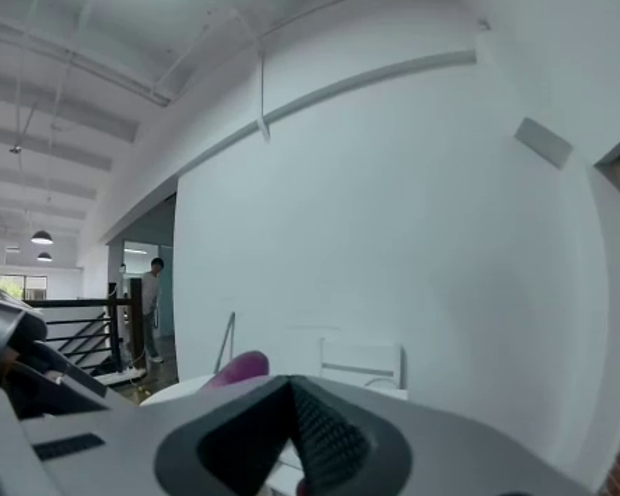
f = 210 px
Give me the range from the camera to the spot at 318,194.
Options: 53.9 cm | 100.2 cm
100.2 cm
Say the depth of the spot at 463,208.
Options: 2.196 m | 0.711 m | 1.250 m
0.711 m
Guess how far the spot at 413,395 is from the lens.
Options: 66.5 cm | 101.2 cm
66.5 cm
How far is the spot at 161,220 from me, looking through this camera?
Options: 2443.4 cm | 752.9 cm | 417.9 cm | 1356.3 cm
417.9 cm
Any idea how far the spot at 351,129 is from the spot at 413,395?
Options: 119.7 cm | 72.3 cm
119.7 cm
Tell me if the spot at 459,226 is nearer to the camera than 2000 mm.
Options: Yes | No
Yes
